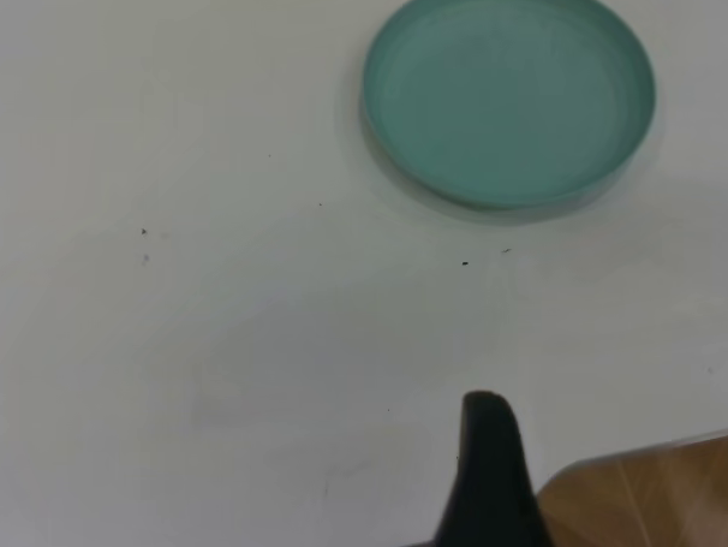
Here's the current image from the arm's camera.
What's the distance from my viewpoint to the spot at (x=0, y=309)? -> 47.1 cm
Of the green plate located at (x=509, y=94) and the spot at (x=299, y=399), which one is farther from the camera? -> the green plate located at (x=509, y=94)
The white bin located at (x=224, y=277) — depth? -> No white bin in view, so I can't say.
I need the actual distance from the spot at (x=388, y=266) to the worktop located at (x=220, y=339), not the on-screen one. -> 11.6 cm
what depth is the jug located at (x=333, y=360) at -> I can't spot any jug.
